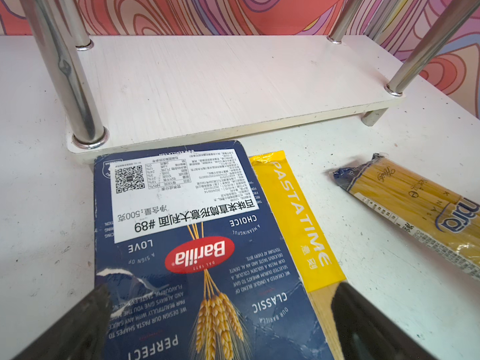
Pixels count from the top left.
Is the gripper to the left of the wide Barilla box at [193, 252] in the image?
no

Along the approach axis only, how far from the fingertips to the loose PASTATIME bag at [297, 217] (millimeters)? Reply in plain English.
Moving straight along its axis, the tool tip reaches the level of the loose PASTATIME bag at [297, 217] after 128 mm.

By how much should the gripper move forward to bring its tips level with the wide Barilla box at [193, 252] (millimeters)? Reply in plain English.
The along-axis distance from the fingertips to the wide Barilla box at [193, 252] works out to 56 mm.

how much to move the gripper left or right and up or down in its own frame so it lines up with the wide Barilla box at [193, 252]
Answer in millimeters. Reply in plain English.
The sideways and vertical offset from the gripper's axis to the wide Barilla box at [193, 252] is 19 mm left and 33 mm down.

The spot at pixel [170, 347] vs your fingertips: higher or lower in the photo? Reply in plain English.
The spot at pixel [170, 347] is lower in the photo.

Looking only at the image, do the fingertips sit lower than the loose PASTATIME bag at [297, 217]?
Yes.

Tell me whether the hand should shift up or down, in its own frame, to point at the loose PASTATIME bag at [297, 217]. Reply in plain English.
To aim directly at the loose PASTATIME bag at [297, 217], the end effector must shift, in its own frame, down.

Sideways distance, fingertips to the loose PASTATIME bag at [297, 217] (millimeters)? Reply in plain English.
The lateral shift required before the jaws line up with the loose PASTATIME bag at [297, 217] is 81 mm right.

